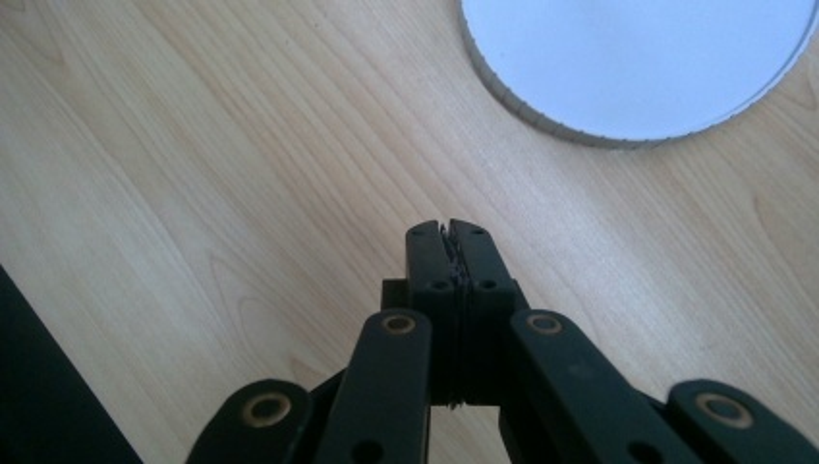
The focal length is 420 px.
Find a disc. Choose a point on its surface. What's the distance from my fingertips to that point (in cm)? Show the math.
Where the fingertips would meet: at (441, 264), depth ≈ 11.2 cm
Disc: at (624, 72), depth ≈ 19.8 cm
Ahead = object depth - fingertip depth = 19.8 - 11.2 = 8.6 cm
Right of the fingertips ≈ 9.4 cm
Down from the fingertips ≈ -8.5 cm
Total distance = √(ahead² + right² + down²) = √(8.6² + 9.4² + (-8.5)²) = 15.3 cm
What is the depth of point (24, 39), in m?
0.238
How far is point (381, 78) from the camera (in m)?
0.220
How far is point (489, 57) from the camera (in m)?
0.201
